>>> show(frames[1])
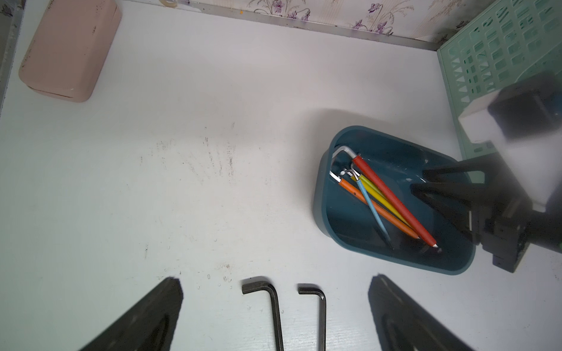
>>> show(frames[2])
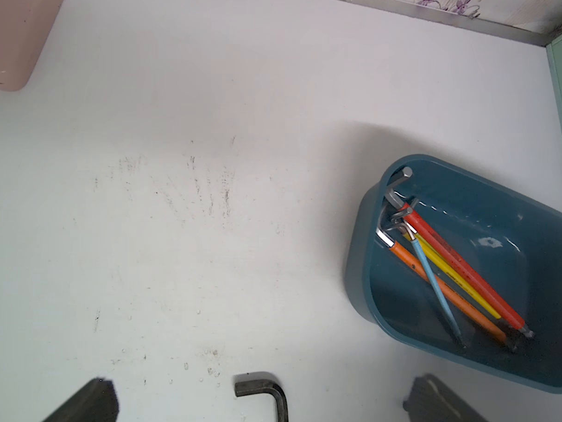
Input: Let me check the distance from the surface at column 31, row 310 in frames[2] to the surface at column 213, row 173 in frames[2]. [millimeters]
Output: 197 mm.
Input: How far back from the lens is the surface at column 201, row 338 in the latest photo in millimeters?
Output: 286 mm.
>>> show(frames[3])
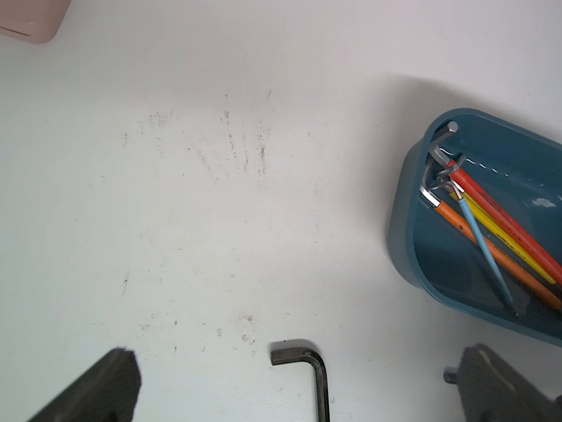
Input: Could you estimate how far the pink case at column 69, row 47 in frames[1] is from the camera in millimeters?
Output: 259 mm.
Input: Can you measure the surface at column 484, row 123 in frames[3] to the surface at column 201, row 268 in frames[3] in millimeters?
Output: 288 mm.
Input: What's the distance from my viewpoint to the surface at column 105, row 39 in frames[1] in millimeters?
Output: 287 mm.
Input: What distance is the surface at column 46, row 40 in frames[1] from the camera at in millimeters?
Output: 254 mm.
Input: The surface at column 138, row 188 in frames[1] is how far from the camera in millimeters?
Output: 274 mm.
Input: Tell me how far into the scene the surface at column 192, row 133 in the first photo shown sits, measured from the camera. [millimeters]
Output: 304 mm.
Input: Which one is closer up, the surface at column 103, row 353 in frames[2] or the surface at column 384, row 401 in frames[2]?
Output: The surface at column 103, row 353 in frames[2].
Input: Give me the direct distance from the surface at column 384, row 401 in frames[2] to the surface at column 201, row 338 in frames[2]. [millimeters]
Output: 193 mm.
